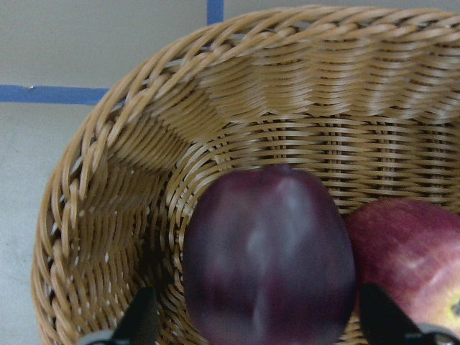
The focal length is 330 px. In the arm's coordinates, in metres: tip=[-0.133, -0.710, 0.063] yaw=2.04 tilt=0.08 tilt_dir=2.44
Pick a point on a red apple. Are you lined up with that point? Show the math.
Red apple: pixel (410, 259)
Going straight down, the gripper lands at: (256, 292)
Error right in the image ≈ 0.065 m
Error up in the image ≈ 0.018 m
Image right, in the arm's axes = (cos(yaw), sin(yaw)) = (cos(2.04), sin(2.04)) = (-0.452, 0.892)
Image up, in the arm's axes = (-sin(yaw), cos(yaw)) = (-0.892, -0.452)
Move = error right · image right + error up · image up = 0.065 · (-0.452, 0.892) + 0.018 · (-0.892, -0.452) = (-0.045, 0.050) m
New position = tip + move = (-0.133, -0.710) + (-0.045, 0.050) = (-0.178, -0.660) m
Length of the move = √((-0.045)² + 0.050²) = 0.067 m
Lined up (within 0.02 m)? 0.067 ≥ 0.02, so no
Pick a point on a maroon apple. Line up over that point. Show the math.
Maroon apple: pixel (269, 251)
Going straight down, the gripper lands at: (256, 292)
Error right in the image ≈ 0.002 m
Error up in the image ≈ 0.027 m
Image right, in the arm's axes = (cos(yaw), sin(yaw)) = (cos(2.04), sin(2.04)) = (-0.452, 0.892)
Image up, in the arm's axes = (-sin(yaw), cos(yaw)) = (-0.892, -0.452)
Move = error right · image right + error up · image up = 0.002 · (-0.452, 0.892) + 0.027 · (-0.892, -0.452) = (-0.025, -0.010) m
New position = tip + move = (-0.133, -0.710) + (-0.025, -0.010) = (-0.158, -0.720) m
Length of the move = √((-0.025)² + (-0.010)²) = 0.027 m
Lined up before the move (within 0.02 m)? 0.027 ≥ 0.02, so no
